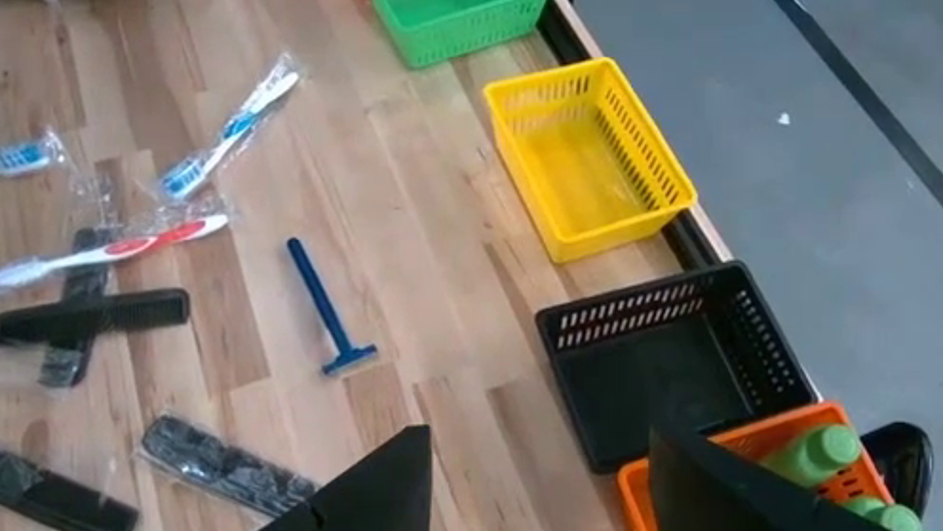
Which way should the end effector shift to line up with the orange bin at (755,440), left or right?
right
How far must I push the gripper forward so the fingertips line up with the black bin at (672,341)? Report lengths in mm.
329 mm
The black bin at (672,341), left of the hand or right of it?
right
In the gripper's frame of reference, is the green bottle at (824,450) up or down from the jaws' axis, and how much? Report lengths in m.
down: 0.115 m
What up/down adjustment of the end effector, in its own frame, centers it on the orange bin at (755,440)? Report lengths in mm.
down: 137 mm
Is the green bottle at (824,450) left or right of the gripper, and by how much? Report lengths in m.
right: 0.168 m
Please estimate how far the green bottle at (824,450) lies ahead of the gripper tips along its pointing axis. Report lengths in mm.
189 mm
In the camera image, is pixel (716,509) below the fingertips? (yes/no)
yes
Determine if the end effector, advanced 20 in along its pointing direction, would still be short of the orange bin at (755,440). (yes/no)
no
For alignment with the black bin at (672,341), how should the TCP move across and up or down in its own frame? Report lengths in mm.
right: 123 mm, then down: 106 mm
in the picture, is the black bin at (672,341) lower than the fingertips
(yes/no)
no
